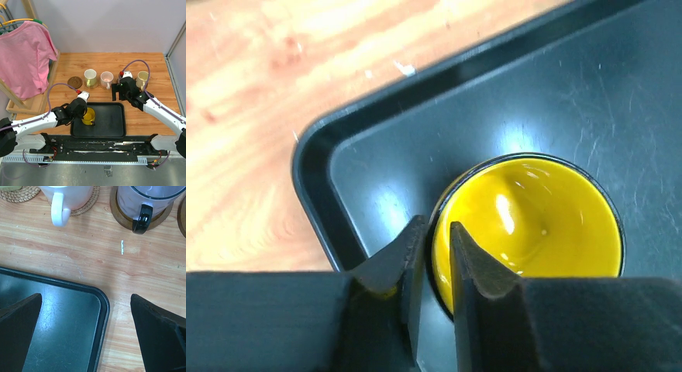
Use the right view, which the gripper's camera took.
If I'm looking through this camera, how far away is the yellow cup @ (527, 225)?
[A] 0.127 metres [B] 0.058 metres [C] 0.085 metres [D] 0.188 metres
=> [D] 0.188 metres
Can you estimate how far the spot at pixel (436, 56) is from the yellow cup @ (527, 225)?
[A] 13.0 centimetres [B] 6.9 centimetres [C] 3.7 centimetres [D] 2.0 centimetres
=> [A] 13.0 centimetres
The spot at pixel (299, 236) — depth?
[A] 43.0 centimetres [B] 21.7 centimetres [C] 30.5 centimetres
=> [B] 21.7 centimetres
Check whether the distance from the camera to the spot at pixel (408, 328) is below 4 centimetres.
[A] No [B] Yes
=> [A] No
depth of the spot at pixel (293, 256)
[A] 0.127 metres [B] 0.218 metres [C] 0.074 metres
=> [B] 0.218 metres
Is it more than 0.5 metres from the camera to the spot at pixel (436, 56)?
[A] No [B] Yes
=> [A] No
